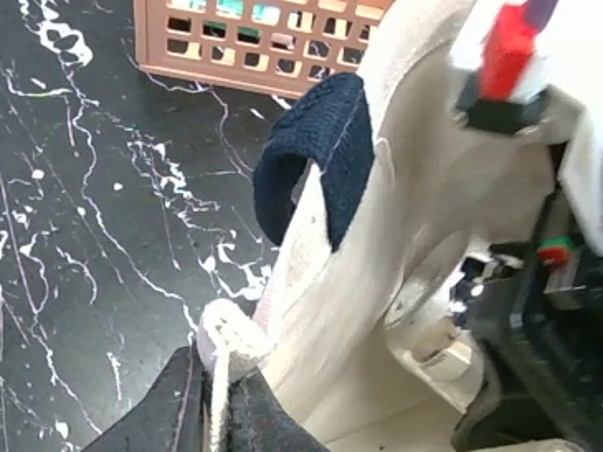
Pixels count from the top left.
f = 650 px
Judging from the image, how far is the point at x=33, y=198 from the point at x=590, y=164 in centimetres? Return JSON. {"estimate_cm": 29.8}
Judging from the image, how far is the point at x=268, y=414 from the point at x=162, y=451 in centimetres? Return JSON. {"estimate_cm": 2.2}
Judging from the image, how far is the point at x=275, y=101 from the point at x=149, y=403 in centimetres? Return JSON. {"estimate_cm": 34.5}
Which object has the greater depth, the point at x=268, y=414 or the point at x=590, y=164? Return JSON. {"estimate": "point at x=590, y=164"}
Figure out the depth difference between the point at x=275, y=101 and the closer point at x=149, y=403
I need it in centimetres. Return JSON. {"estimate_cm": 32.7}
